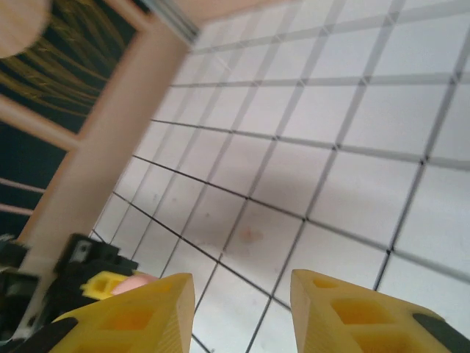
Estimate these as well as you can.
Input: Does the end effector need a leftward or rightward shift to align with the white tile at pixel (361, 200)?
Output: Right
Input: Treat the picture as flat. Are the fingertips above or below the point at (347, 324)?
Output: Above
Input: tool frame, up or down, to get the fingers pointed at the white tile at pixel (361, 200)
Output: Down
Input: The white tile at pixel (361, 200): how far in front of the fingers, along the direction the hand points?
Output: 21.0cm
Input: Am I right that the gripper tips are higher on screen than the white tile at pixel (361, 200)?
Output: No
